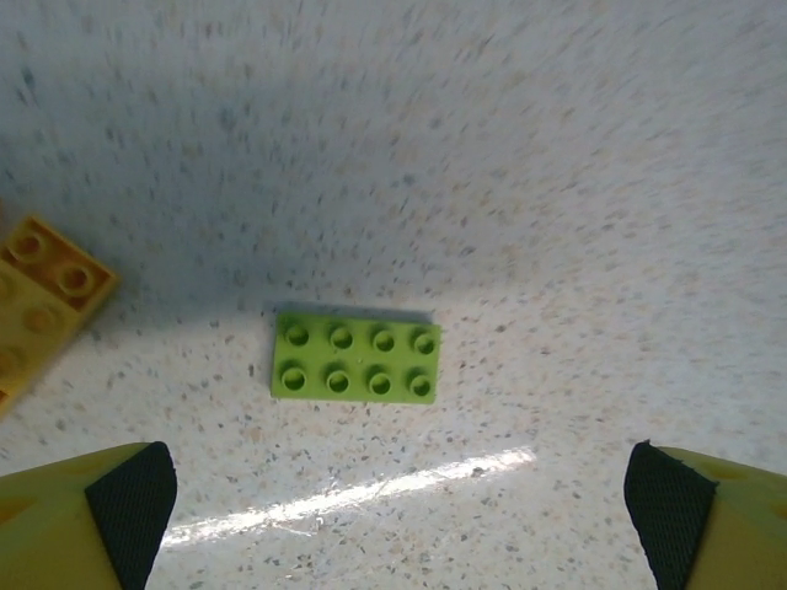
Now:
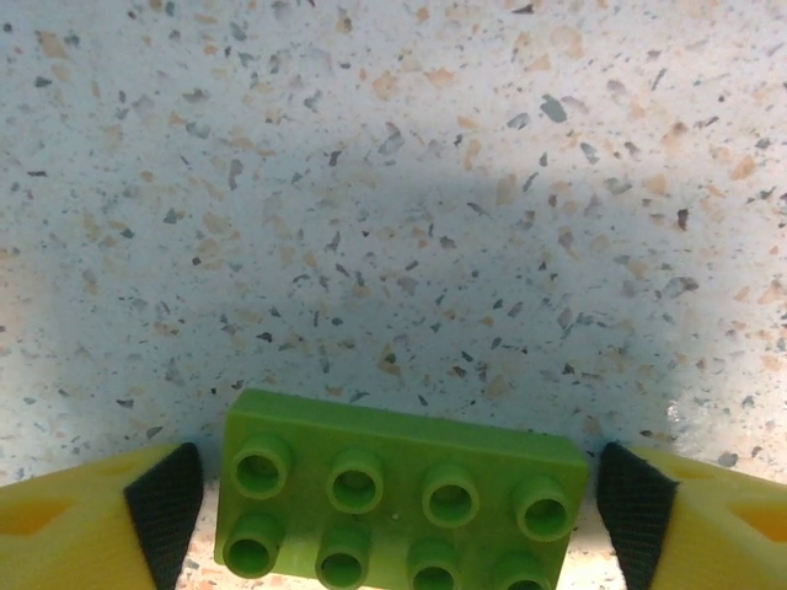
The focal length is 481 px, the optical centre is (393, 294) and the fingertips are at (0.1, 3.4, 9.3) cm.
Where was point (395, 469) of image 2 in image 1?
[359, 332]
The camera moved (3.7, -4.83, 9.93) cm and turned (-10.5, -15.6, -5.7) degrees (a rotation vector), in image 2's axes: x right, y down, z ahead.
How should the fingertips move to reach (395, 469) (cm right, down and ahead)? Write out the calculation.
In image 1: (359, 332)
Lens distortion: small
With the camera's turn undone = (359, 332) rotated by (10.5, 15.6, 5.7) degrees = (492, 246)
Shift in y = 246 - 469 = -223 px
Pixels from centre = 246 - 294 = -48 px
Depth = (focal length × move down - pixels from centre × move ahead) / shift = (481 × (-4.83) - (-48) × 9.93) / (-223) = (-2323.23 - (-476.64)) / (-223) = -1846.59 / (-223) = 8.3 cm
Right of the camera = (x - centre x) × depth / focal length = (395 - 393) × 8.3 / 481 = 0.0 cm
Down from the camera = (y - centre y) × depth / focal length = (469 - 294) × 8.3 / 481 = 3.0 cm
Offset = (right, down, depth) - fingertips = (0.0, 3.0, 8.3) - (0.1, 3.4, 9.3) = (-0.1, -0.4, -1.0) cm
Between the fingers? yes
